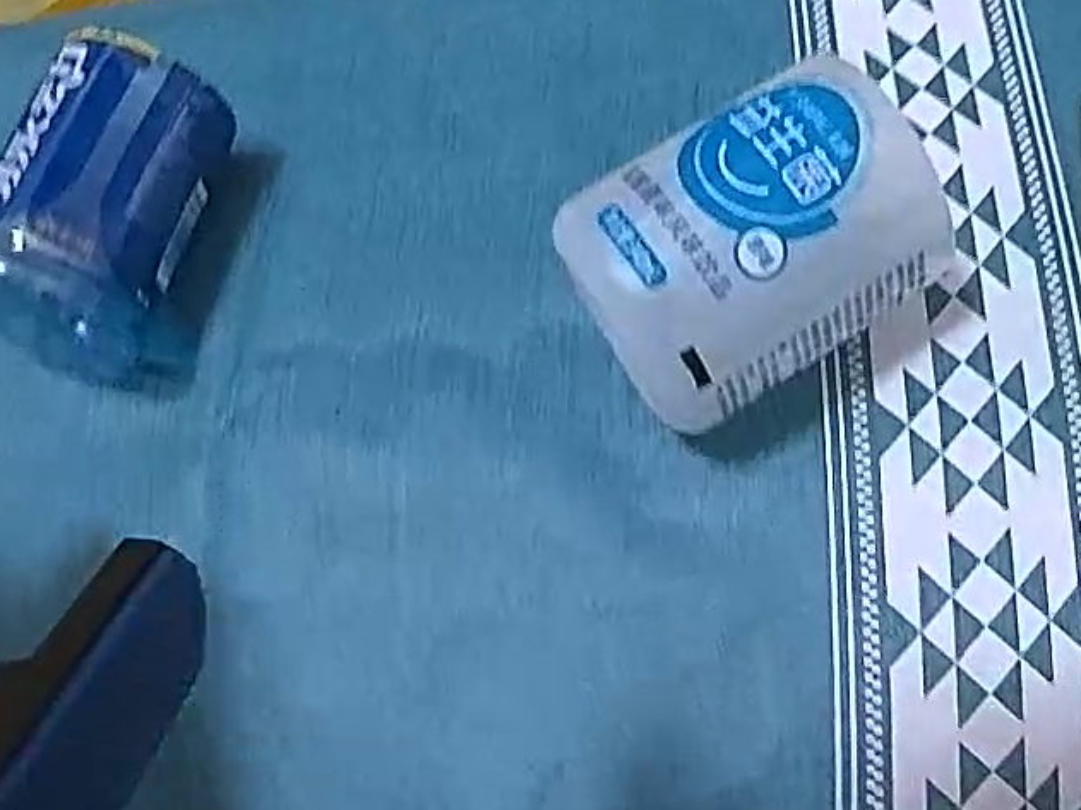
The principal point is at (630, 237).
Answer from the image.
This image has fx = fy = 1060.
Operator: What is the camera-relative position of the white bottle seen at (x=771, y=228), in centimetres, with the axes x right, y forward, z up?
Robot: (2.7, 21.2, 0.6)
